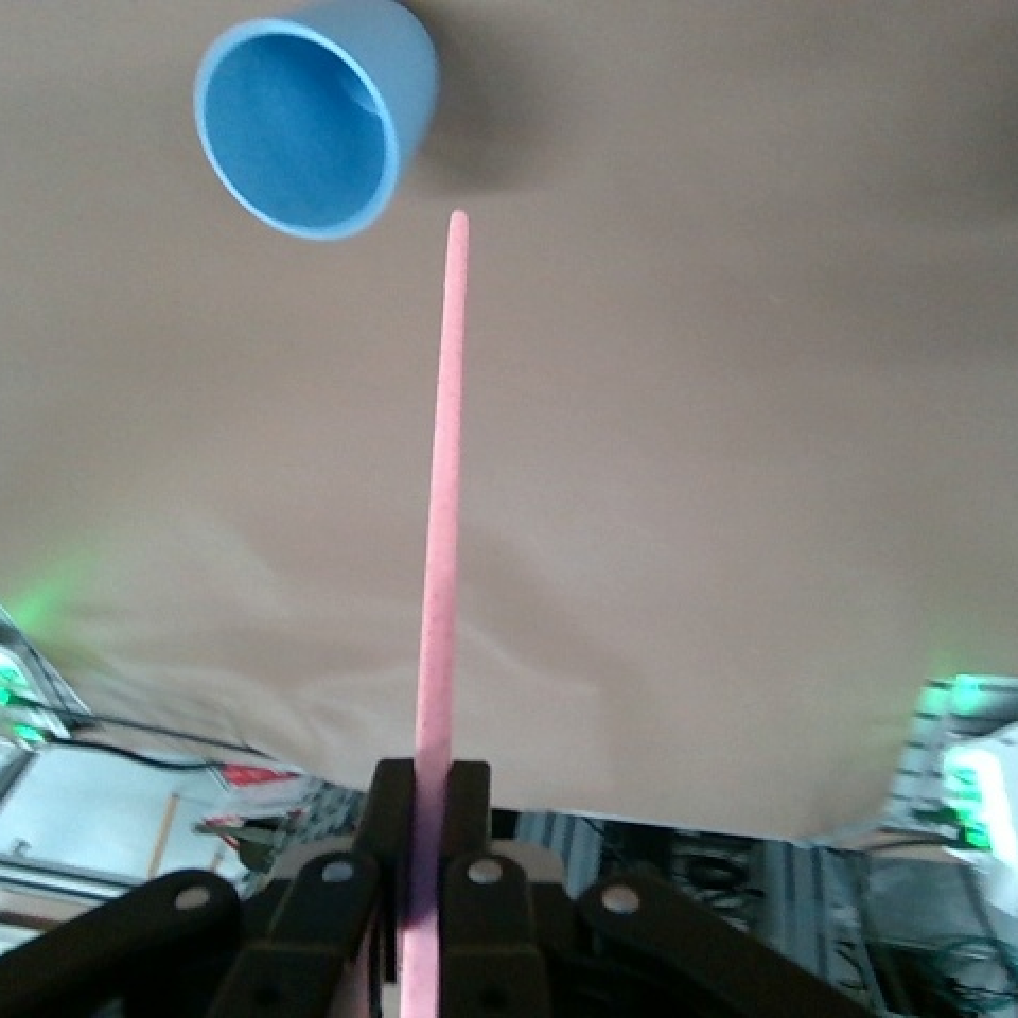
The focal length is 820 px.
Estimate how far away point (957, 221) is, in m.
0.372
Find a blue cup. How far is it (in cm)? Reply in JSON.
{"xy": [312, 100], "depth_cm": 36.5}
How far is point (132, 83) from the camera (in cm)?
41.3
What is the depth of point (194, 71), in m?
0.402
